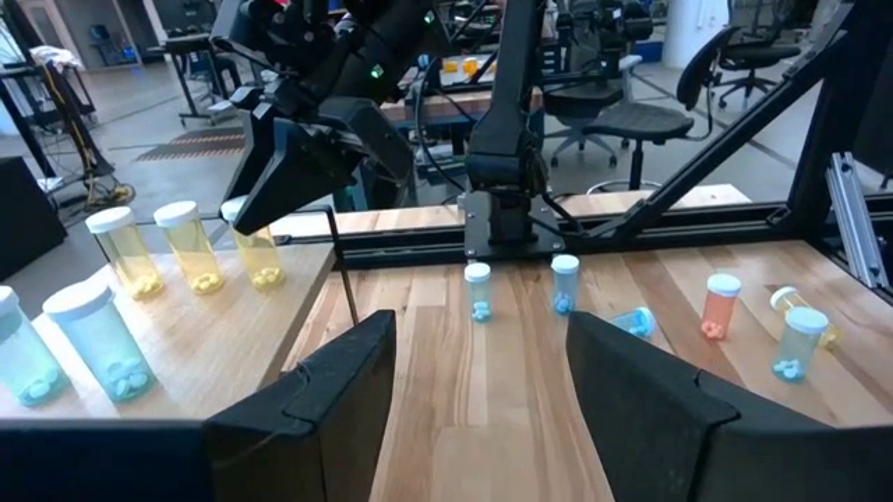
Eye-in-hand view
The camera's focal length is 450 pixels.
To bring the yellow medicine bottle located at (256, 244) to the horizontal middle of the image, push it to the right.
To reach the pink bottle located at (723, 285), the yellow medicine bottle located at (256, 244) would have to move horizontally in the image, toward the right.
